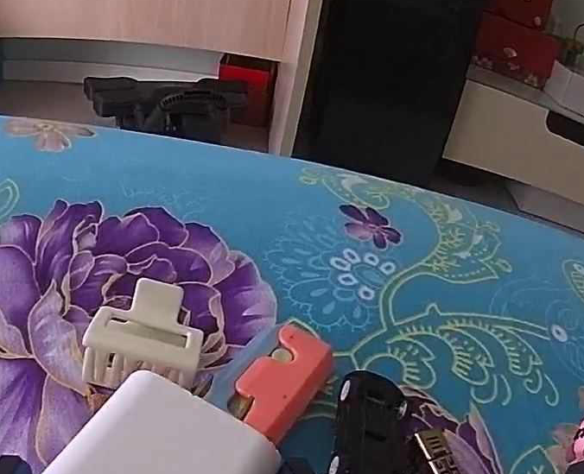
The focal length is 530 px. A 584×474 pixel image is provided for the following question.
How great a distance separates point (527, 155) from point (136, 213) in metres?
1.30

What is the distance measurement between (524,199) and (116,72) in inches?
51.12

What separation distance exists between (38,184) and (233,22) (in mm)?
1120

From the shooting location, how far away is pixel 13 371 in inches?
8.40

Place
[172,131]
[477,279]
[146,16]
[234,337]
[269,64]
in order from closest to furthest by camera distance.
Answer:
1. [234,337]
2. [477,279]
3. [172,131]
4. [146,16]
5. [269,64]

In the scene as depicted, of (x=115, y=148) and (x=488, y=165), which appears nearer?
(x=115, y=148)

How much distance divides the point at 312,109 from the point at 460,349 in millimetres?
1156

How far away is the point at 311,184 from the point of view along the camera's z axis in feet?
1.32

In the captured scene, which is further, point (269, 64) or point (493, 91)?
point (269, 64)

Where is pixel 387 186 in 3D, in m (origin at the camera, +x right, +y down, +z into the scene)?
(0.079, -0.042, 0.429)

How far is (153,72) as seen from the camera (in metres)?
1.55

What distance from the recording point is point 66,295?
26.3cm

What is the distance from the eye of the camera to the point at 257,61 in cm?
145.4

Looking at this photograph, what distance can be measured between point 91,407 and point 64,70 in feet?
5.19

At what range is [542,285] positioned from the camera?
38.1 centimetres

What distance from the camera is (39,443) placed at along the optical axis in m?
0.19

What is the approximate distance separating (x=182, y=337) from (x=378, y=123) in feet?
3.77

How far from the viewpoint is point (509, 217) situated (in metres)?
0.46

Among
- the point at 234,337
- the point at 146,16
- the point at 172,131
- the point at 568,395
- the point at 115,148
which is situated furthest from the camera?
the point at 146,16

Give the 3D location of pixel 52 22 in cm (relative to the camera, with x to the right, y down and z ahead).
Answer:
(-61.7, -62.5, 128.8)

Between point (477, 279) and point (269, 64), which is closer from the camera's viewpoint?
point (477, 279)

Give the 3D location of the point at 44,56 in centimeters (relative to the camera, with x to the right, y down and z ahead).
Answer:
(-74.6, -60.9, 150.2)

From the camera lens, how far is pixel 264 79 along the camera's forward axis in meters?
1.41
